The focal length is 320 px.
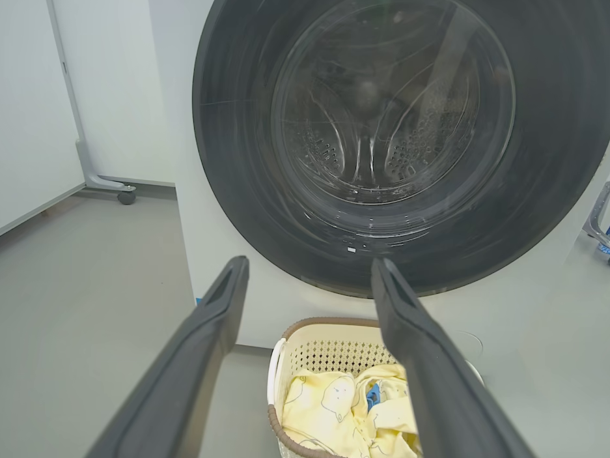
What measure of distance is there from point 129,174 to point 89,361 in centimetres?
72.9

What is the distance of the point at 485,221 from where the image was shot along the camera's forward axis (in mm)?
407

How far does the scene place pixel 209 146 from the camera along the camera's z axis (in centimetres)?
39.9

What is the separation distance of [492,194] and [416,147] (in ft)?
0.384

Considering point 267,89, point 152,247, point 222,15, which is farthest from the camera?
point 152,247

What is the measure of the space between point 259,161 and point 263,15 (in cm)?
16.6

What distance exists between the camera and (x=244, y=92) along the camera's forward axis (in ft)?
1.233

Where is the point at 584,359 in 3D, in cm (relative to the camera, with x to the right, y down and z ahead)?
(59.3, 27.8, 66.2)

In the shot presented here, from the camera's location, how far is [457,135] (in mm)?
422

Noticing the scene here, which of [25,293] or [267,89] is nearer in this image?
[267,89]

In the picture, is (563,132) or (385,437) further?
(385,437)

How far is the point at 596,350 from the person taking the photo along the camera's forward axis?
0.684m

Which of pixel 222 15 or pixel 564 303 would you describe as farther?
pixel 564 303

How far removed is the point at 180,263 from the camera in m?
0.873

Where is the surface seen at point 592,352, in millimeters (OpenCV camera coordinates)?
(629, 272, 681)

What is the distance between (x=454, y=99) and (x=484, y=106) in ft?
0.120

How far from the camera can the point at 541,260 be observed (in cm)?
45.4

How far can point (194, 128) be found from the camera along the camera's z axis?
393 mm

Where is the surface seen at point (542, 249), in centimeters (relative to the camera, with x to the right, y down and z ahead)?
(33.5, 2.9, 44.4)

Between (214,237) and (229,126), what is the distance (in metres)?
0.187

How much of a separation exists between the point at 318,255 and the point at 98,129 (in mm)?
1008

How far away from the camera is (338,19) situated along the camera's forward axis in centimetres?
34.9

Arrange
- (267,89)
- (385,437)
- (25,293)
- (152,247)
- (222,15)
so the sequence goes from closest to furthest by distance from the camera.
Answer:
(222,15)
(267,89)
(385,437)
(25,293)
(152,247)
